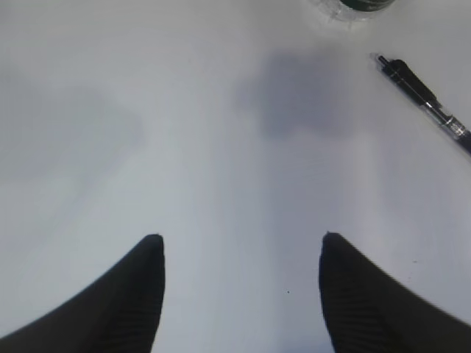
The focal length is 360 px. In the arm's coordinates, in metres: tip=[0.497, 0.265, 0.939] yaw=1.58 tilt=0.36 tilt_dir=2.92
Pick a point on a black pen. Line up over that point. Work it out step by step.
Black pen: at (396, 70)
Going straight down, the gripper lands at: (221, 201)
Offset right in the image ~ 0.136 m
Offset up in the image ~ 0.105 m
Image right, in the arm's axes = (cos(yaw), sin(yaw)) = (cos(1.58), sin(1.58)) = (-0.009, 1.000)
Image up, in the arm's axes = (-sin(yaw), cos(yaw)) = (-1.000, -0.009)
Move = offset right * image right + offset up * image up = 0.136 * (-0.009, 1.000) + 0.105 * (-1.000, -0.009) = (-0.106, 0.135) m
Goal = tip + move = (0.497, 0.265) + (-0.106, 0.135) = (0.391, 0.400) m
Length of the move = sqrt((-0.106)**2 + 0.135**2) = 0.172 m
Lined up before moving (within 0.02 m)? 0.172 >= 0.02, so no
